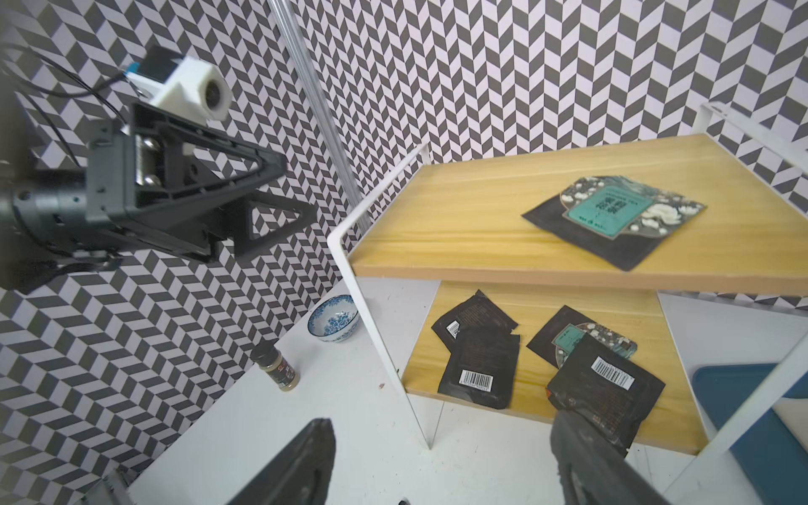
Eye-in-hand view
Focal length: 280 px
the edge-on tea bag seen at <481, 367> how wide
Round it.
~7 cm
Find the distance between the small spice jar and the camera. Round it.
~51 cm
closer to camera: the blue-and-white bowl or the edge-on tea bag seen at <481, 367>?
the edge-on tea bag
